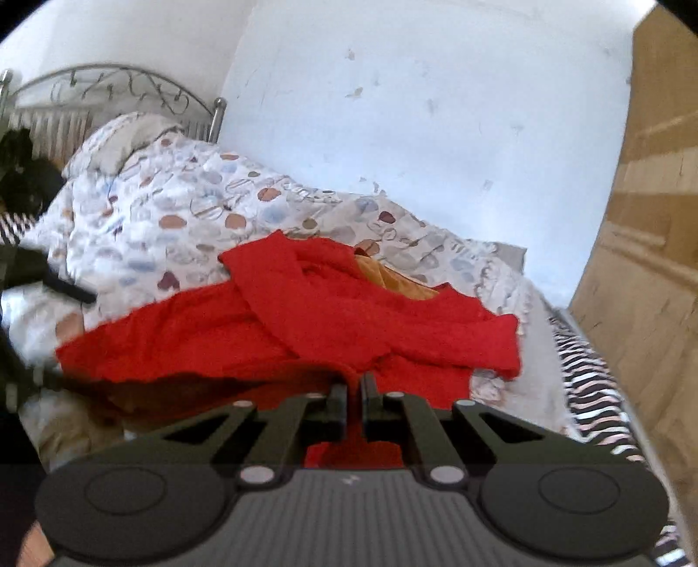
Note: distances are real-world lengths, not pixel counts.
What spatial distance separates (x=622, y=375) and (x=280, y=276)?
990 millimetres

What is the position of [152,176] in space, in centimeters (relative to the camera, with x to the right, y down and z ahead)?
(-59.5, -37.8, 77.3)

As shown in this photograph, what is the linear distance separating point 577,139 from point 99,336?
1806 mm

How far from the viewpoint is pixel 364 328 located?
38.1 centimetres

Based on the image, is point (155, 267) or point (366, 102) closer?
point (155, 267)

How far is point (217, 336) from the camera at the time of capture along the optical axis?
1.105 ft

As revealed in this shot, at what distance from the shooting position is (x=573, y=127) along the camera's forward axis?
1122mm

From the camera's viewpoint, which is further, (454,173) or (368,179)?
(368,179)

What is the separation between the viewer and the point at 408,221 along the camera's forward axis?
83.9cm

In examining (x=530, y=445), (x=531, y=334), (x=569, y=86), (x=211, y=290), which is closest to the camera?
(x=530, y=445)

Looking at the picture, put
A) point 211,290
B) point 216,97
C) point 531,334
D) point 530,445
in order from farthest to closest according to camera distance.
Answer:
1. point 216,97
2. point 531,334
3. point 211,290
4. point 530,445

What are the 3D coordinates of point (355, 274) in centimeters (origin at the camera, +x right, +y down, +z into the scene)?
(0.4, -5.0, 55.5)

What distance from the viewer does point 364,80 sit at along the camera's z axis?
1423mm

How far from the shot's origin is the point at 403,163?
4.913 feet

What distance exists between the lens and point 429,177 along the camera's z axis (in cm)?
147.3

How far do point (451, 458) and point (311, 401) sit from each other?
0.161 feet

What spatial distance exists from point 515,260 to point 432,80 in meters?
0.986

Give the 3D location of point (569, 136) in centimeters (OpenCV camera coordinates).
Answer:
(104.4, -80.7, 114.4)

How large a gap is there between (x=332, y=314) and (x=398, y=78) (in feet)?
5.081

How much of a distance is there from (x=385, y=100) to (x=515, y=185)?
2.550ft

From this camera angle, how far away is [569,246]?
130.0 centimetres

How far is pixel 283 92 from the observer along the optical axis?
1594 millimetres

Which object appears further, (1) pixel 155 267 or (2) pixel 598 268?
(2) pixel 598 268
